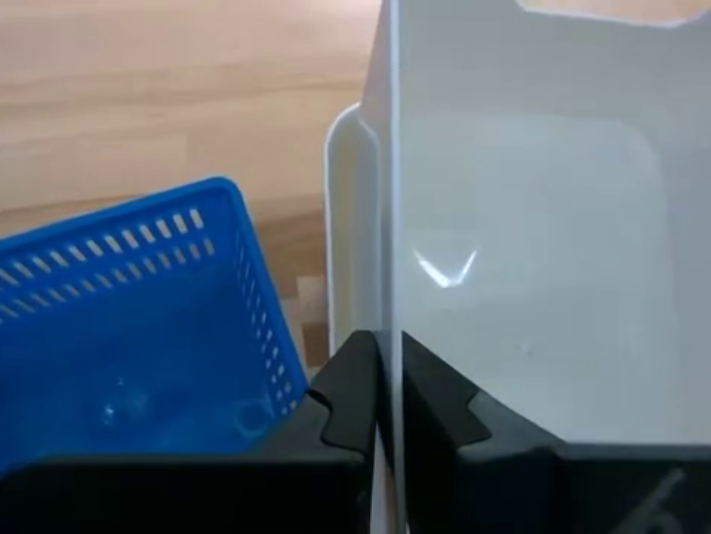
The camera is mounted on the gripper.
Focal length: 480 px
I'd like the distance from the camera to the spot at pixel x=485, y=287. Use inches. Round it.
It's roughly 5 in from the lens.

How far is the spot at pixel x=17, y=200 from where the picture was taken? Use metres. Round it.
Around 0.24 m.

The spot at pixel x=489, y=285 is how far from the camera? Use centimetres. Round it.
Depth: 14 cm.

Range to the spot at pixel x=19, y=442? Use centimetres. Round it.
Close to 21 cm.

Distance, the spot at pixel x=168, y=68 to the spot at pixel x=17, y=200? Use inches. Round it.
Close to 4 in.

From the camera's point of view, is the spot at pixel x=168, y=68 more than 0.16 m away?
yes

